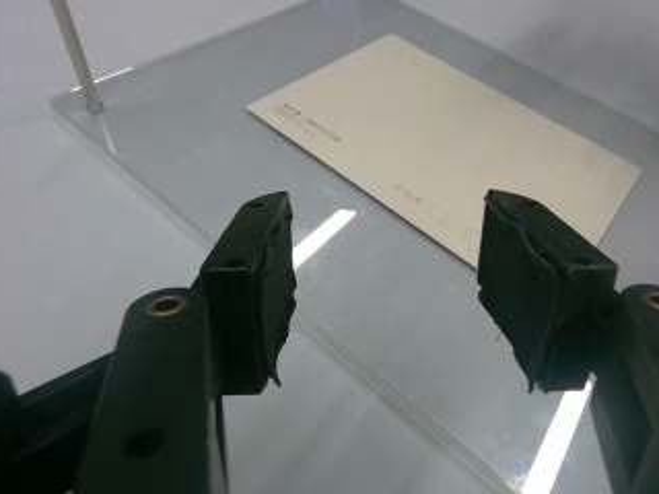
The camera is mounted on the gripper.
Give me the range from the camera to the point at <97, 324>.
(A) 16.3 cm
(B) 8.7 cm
(A)
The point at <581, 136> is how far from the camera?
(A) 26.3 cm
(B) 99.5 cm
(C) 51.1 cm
(A)
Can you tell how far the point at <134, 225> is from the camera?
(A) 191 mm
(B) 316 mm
(A)
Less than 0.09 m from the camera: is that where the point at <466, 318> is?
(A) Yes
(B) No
(B)
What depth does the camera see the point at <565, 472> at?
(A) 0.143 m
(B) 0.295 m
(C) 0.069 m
(A)
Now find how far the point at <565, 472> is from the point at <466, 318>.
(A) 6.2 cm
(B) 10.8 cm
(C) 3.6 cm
(A)
